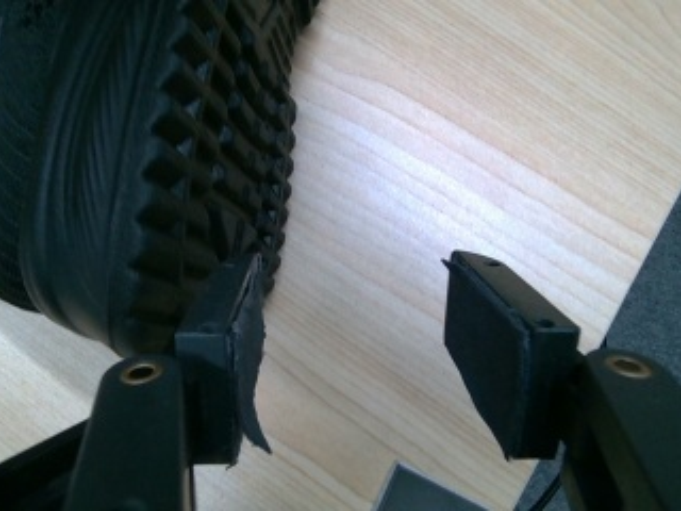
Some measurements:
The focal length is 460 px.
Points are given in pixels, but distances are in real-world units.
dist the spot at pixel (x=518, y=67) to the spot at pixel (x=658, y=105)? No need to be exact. Close to 6 cm.
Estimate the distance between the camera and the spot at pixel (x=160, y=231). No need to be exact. Somewhere near 9 cm.
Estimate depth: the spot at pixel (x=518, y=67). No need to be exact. I'd say 20 cm.
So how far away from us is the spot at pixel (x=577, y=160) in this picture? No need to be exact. Looks like 19 cm.
